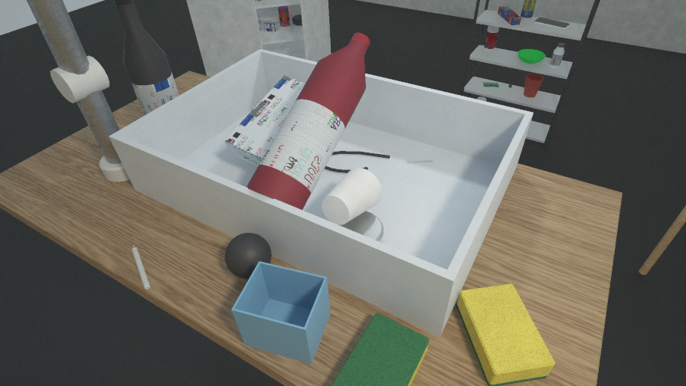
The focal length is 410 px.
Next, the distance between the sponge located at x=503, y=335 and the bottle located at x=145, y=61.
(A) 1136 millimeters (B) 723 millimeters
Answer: B
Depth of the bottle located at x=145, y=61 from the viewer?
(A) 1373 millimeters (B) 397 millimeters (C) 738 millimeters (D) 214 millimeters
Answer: C
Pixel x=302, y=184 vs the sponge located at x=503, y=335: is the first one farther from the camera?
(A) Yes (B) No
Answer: A
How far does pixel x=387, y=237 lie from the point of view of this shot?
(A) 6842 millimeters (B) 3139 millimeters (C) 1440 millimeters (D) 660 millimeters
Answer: D
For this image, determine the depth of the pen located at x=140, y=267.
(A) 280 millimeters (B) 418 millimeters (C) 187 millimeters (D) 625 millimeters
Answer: D
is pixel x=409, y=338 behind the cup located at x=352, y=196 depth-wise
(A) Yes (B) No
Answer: B
